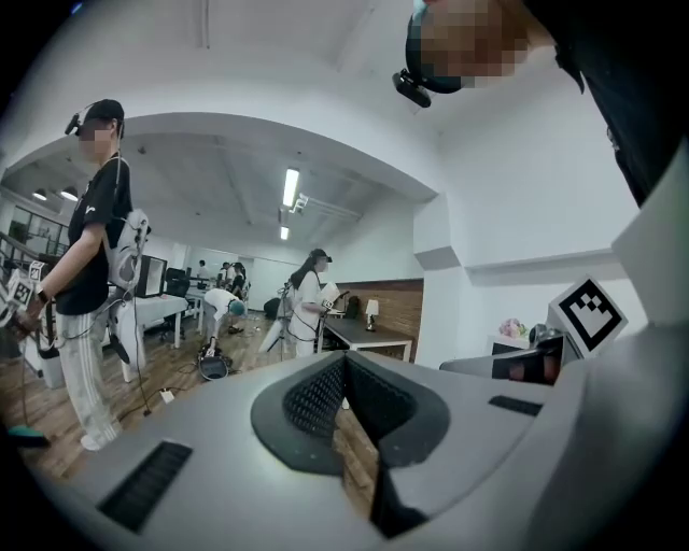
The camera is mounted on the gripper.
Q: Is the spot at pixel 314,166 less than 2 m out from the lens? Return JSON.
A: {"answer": false}
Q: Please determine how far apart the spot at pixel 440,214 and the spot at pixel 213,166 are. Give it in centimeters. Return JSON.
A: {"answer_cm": 416.5}
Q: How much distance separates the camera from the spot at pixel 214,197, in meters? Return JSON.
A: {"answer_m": 3.675}
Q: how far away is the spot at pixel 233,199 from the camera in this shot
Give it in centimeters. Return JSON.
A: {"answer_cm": 385.4}
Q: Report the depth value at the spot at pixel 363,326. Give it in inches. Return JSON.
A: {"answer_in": 86.2}
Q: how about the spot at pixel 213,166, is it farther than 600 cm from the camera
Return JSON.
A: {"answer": false}
